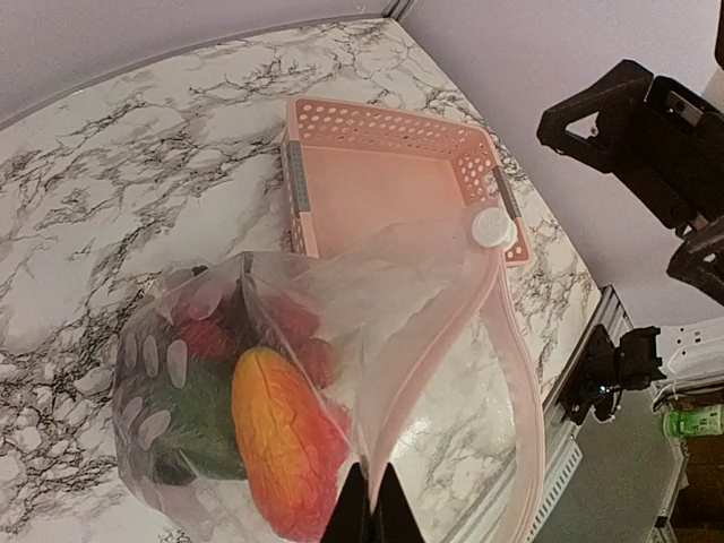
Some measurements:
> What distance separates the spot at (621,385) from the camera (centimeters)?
49.2
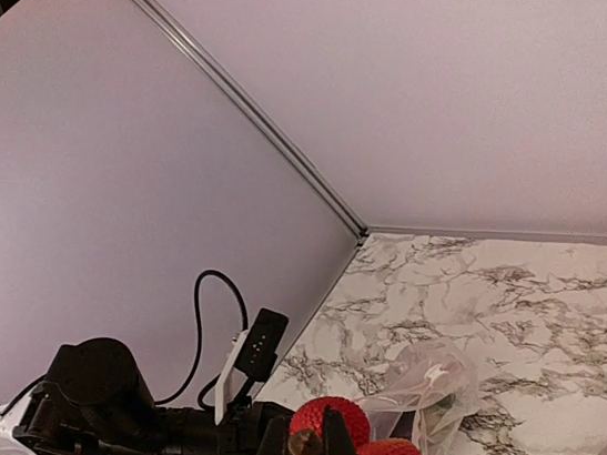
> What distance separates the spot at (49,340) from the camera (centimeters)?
60.2
